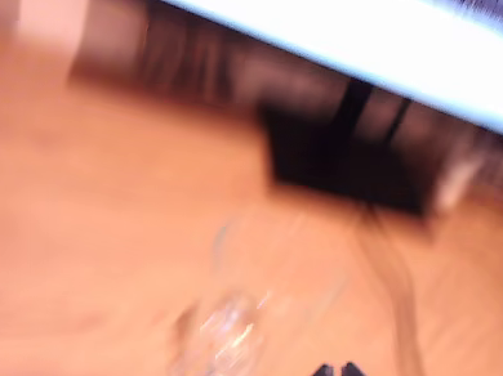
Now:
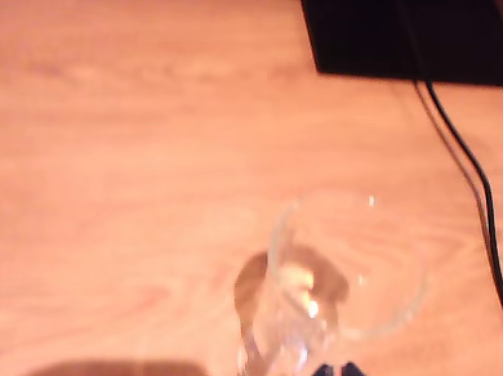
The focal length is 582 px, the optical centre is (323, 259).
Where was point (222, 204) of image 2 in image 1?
[173, 263]
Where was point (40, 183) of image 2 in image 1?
[16, 218]
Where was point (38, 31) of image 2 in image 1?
[41, 117]
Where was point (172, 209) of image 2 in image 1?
[128, 258]
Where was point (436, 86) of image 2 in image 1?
[366, 219]
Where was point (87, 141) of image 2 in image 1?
[64, 197]
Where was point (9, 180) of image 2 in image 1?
out of view
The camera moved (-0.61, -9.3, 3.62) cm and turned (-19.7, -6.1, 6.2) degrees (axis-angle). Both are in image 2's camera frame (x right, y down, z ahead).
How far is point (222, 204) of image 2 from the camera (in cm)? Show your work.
In image 1: (173, 263)
Lens distortion: small
Without the rotation = (173, 263) rotated by (19.7, 6.1, -6.2) degrees = (222, 71)
Parallax in y = 71 − 204 = -133 px
Pixels from centre = 71 − 259 = -188 px
Depth = (focal length × move down − pixels from centre × move ahead) / parallax = (582 × (-9.3) − (-188) × 3.62) / (-133) = (-5412.6 − (-680.56)) / (-133) = -4732.04 / (-133) = 35.6 cm
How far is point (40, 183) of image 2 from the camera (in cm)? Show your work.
In image 1: (16, 218)
Lens distortion: small
Without the rotation = (16, 218) rotated by (19.7, 6.1, -6.2) degrees = (58, 44)
Parallax in y = 44 − 183 = -139 px
Pixels from centre = 44 − 259 = -215 px
Depth = (focal length × move down − pixels from centre × move ahead) / parallax = (582 × (-9.3) − (-215) × 3.62) / (-139) = (-5412.6 − (-778.3)) / (-139) = -4634.3 / (-139) = 33.3 cm
